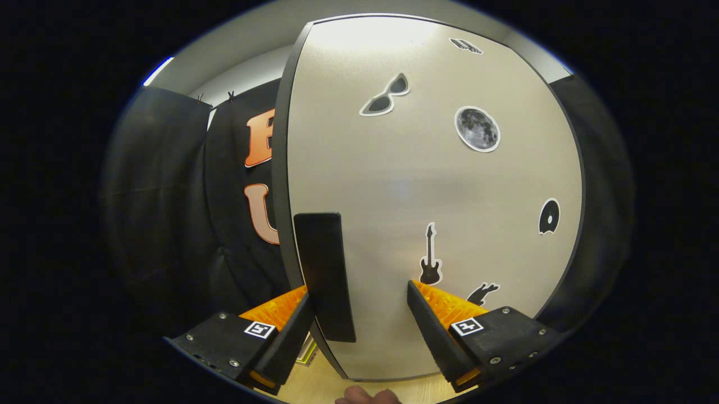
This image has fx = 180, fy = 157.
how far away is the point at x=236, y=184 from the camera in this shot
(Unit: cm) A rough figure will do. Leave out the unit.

81

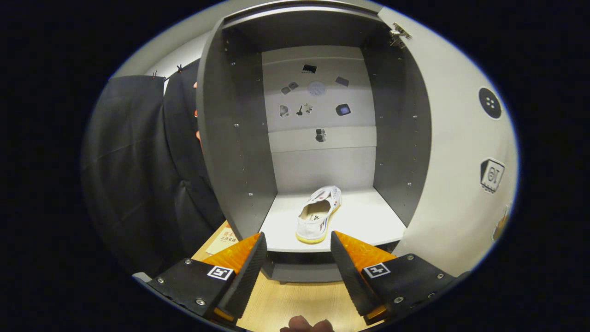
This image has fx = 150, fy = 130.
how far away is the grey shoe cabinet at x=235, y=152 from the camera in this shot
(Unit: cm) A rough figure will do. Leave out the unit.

28

